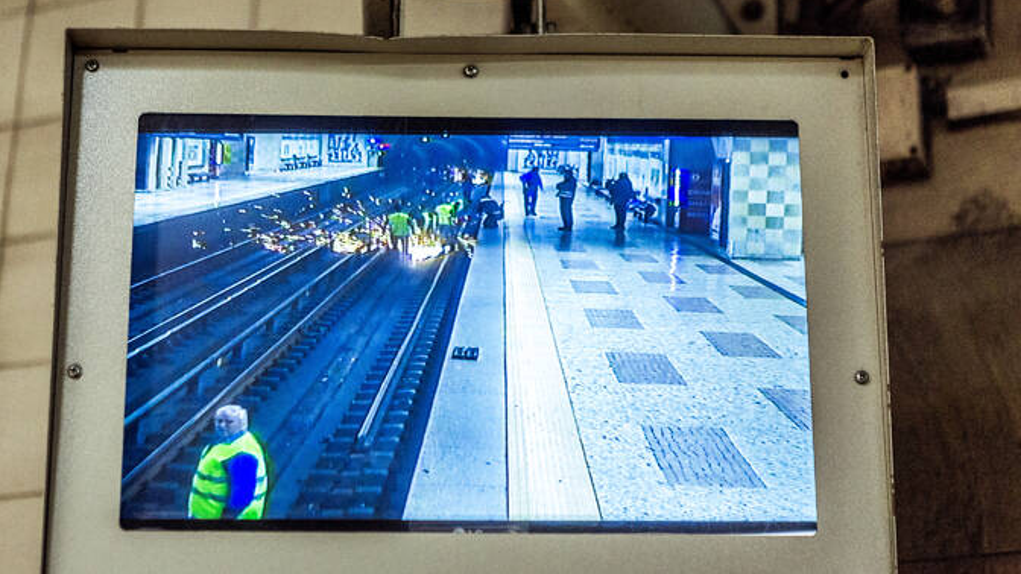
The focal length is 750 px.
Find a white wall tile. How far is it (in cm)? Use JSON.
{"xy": [25, 304], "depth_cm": 89.3}
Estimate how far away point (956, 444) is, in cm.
73.5
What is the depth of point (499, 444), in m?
0.537
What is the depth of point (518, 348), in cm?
55.7
